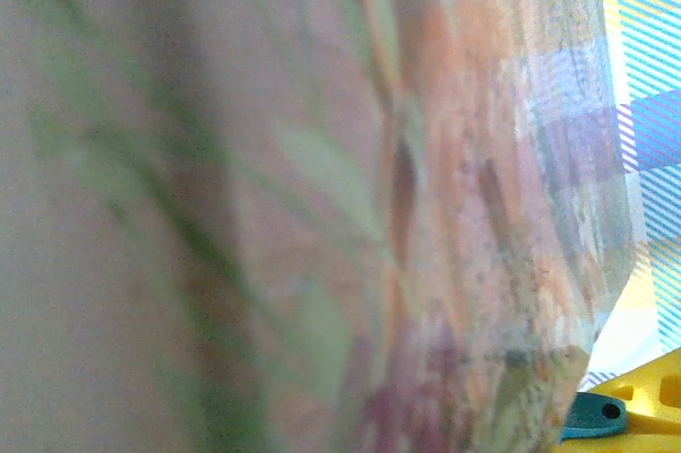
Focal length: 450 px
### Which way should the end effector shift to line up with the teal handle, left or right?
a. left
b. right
b. right

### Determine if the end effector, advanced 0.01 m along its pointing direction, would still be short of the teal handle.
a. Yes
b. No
a. Yes

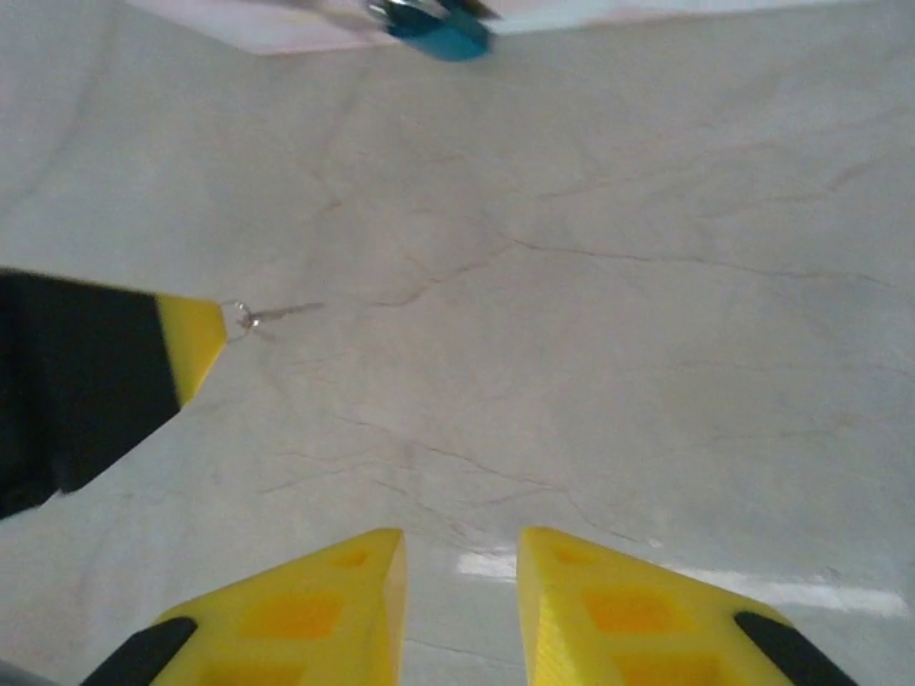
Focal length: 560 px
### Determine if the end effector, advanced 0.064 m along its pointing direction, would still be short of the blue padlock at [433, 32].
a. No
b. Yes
b. Yes

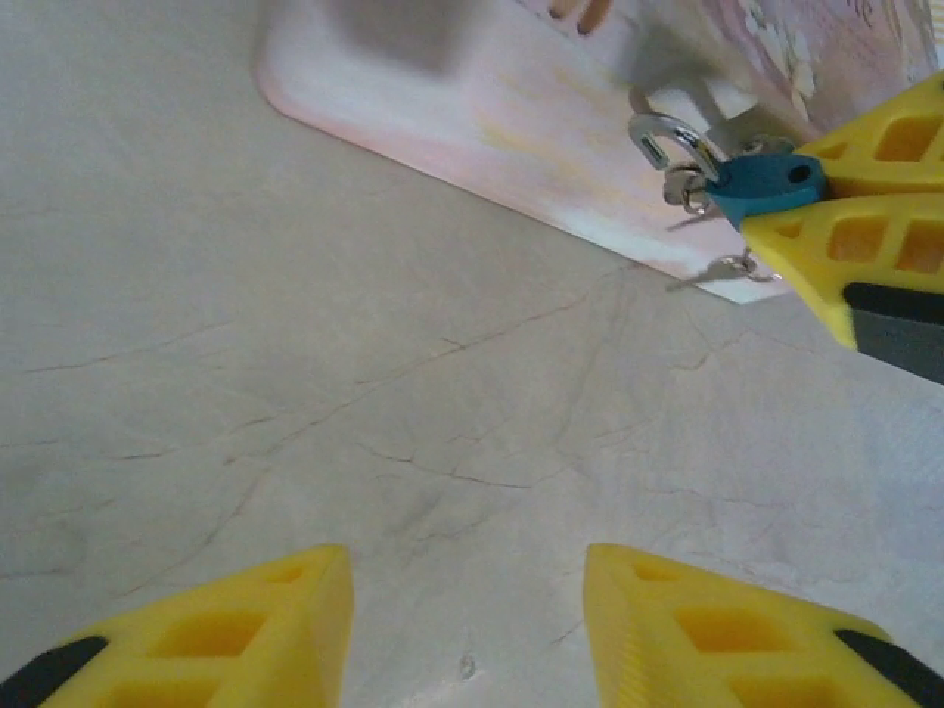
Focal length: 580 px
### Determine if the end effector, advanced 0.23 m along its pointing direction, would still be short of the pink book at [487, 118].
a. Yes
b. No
b. No

